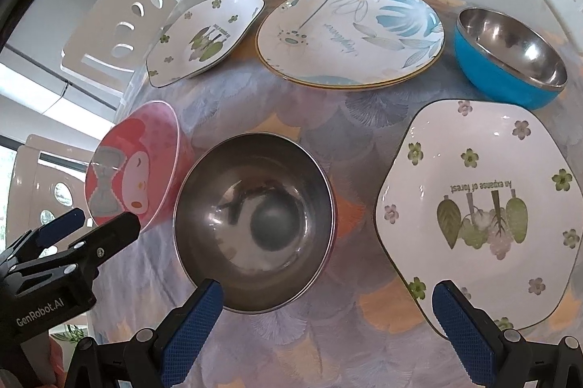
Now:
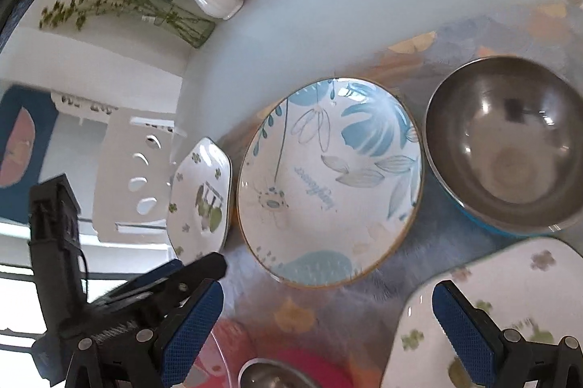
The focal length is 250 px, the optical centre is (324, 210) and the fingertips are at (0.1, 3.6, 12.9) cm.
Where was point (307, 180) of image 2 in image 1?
[334, 33]
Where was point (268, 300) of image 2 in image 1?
[244, 120]
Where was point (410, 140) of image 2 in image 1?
[435, 32]
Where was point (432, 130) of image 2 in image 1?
[462, 21]
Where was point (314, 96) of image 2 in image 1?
out of view
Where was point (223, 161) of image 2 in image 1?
[248, 8]
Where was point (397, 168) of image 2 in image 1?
[417, 46]
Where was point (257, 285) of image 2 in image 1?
[238, 103]
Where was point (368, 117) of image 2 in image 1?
[402, 15]
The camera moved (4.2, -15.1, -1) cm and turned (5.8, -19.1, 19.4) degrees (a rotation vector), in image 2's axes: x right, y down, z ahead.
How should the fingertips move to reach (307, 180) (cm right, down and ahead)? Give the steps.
Match in image 1: (334, 33)
Lens distortion: too large to triangulate
Depth by eye ~ 25.0 cm
Right of the camera = (x - centre x) * depth / focal length = (307 - 324) * 25.0 / 250 = -1.7 cm
Down from the camera = (y - centre y) * depth / focal length = (180 - 210) * 25.0 / 250 = -3.0 cm
Offset = (right, down, depth) - fingertips = (-1.7, -3.0, 25.0) - (0.1, 3.6, 12.9) = (-1.8, -6.6, 12.1) cm
Between the fingers? no
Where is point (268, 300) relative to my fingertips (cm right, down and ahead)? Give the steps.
Match in image 1: (244, 120)
Lens distortion: too large to triangulate
Depth by eye ~ 25.1 cm
Right of the camera ~ -5.9 cm
Down from the camera ~ 9.7 cm
Offset = (right, down, depth) - fingertips = (-5.9, 9.7, 25.1) - (0.1, 3.6, 12.9) = (-6.0, 6.1, 12.2) cm
Between the fingers? no
